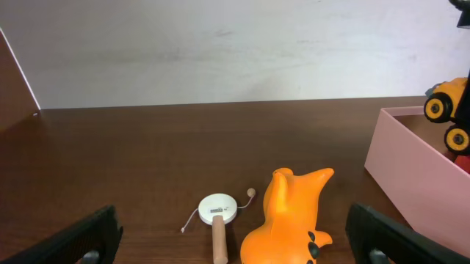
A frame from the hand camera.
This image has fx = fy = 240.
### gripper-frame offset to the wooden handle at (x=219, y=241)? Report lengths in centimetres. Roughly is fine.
left by 2 cm; down by 15 cm; forward by 11 cm

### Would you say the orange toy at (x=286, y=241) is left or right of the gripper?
right

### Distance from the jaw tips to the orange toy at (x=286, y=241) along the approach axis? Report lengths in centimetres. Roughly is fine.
7 cm

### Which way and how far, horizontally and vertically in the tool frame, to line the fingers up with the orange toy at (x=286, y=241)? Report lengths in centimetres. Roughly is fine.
right by 5 cm; down by 10 cm

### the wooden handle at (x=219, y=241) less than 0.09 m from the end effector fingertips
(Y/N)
N

